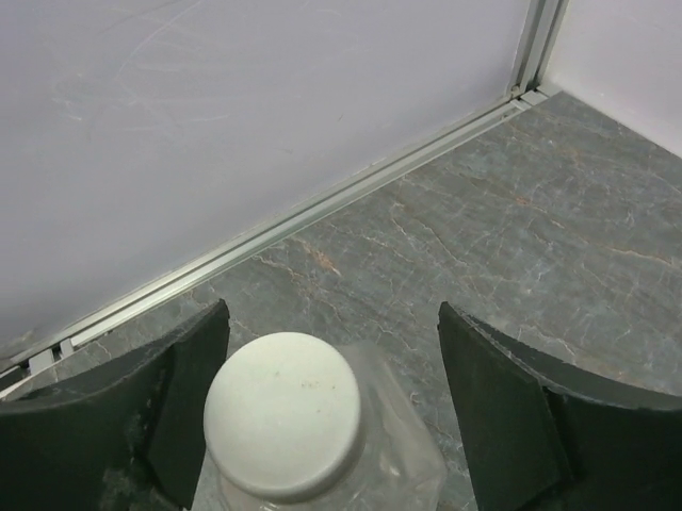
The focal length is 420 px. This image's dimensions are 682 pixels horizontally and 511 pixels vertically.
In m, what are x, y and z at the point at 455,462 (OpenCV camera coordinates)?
(0.083, 0.147, 0.294)

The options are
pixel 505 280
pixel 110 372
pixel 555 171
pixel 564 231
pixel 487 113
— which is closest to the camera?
pixel 110 372

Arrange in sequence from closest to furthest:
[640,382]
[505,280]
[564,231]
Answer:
[640,382] < [505,280] < [564,231]

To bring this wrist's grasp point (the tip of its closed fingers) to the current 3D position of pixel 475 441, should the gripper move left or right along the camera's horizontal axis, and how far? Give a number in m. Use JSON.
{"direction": "right", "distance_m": 0.039}

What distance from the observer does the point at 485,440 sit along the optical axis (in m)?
0.104

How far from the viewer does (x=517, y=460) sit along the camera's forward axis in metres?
0.086

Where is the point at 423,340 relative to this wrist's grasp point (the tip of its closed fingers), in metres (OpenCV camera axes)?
(0.073, 0.049, 0.200)

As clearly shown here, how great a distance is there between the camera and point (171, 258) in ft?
1.488

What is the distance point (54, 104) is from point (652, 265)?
0.504 m

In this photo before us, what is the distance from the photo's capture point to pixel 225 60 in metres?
0.342

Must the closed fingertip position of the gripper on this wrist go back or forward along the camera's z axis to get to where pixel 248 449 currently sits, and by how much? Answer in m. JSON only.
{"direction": "back", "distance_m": 0.047}

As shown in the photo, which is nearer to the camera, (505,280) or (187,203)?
(505,280)

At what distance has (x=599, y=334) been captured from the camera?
337mm

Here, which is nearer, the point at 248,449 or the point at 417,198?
the point at 248,449

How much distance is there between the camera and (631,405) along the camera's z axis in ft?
0.200

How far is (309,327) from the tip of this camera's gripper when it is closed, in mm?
222

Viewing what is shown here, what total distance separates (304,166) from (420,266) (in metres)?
0.180

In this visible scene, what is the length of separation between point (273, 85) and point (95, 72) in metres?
0.145

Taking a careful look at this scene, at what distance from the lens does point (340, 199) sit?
1.491 feet

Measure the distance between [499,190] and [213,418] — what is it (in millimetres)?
402

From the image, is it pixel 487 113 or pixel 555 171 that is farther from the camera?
pixel 487 113

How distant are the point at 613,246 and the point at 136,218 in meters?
0.451

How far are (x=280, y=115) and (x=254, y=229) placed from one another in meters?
0.125

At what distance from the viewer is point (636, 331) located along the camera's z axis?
33.6 centimetres

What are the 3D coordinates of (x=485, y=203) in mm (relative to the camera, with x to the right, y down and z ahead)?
(150, -54, 426)

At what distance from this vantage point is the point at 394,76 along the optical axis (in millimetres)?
454

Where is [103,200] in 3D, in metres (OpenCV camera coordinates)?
(-0.209, -0.050, 0.367)
